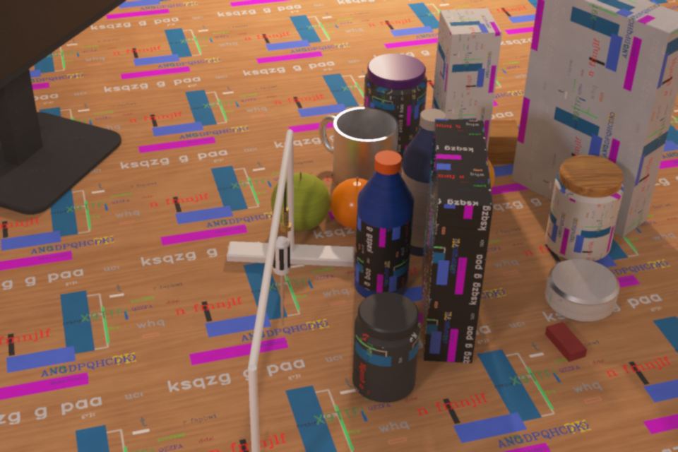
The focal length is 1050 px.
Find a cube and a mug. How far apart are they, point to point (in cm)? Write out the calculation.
Cube: at (502, 142), depth ~ 149.5 cm
Mug: at (359, 151), depth ~ 140.8 cm
Difference across the image ~ 20.7 cm
Depth difference = 149.5 - 140.8 = 8.7 cm
Distance = sqrt(difference across the image**2 + depth difference**2) = sqrt(20.7**2 + 8.7**2) = 22.5 cm
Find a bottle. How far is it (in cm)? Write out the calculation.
Location: (383, 229)
Opposite edges: (357, 223), (412, 225)
Size in the image = sqrt((412 - 357)**2 + (225 - 223)**2) = 55 px
Physical size ~ 6.4 cm
Distance from the camera = focal length * physical size / size in the image = 1050 * 6.4 / 55 = 122.2 cm
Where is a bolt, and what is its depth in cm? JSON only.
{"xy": [285, 223], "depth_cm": 121.6}
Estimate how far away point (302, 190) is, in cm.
133.8
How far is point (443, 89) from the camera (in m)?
1.446
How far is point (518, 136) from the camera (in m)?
1.443
